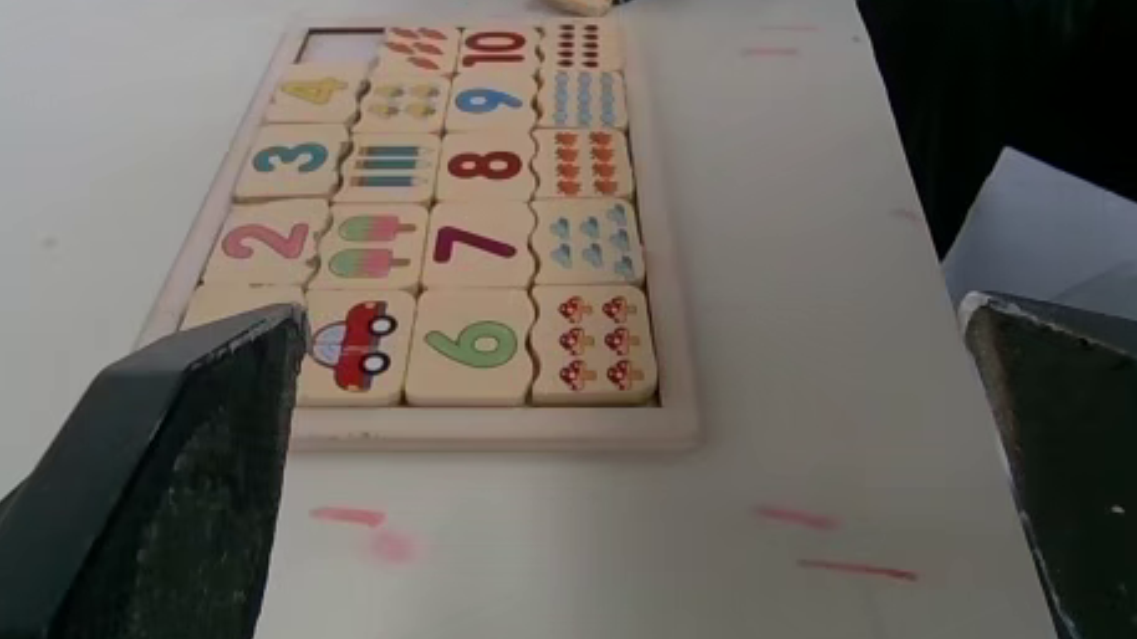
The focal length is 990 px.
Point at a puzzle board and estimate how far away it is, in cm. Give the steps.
Pixel: (444, 187)
Endpoints: (192, 233), (672, 233)
Apparent size = 672 - 192 = 480 px
Actual size ≈ 13.0 cm
Distance from the camera = focal length × actual size / apparent size = 990 × 13.0 / 480 = 26.8 cm
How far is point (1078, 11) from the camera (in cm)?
87.1
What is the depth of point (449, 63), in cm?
33.8
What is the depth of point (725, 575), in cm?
18.8
